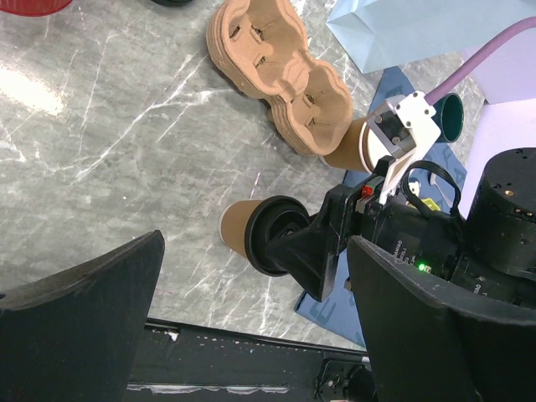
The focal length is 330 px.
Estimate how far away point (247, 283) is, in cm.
45.4
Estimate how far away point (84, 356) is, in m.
0.087
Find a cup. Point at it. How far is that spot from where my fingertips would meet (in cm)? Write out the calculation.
Where the fingertips would meet: pixel (253, 242), depth: about 14.9 cm
Cup: pixel (249, 224), depth: about 33.6 cm
Ahead = object depth - fingertip depth = 33.6 - 14.9 = 18.7 cm
Right of the fingertips: about -1.1 cm
Down from the fingertips: about 0.4 cm
Distance = sqrt(ahead^2 + right^2 + down^2) = sqrt(18.7^2 + (-1.1)^2 + 0.4^2) = 18.7 cm
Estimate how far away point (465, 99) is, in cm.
80.5
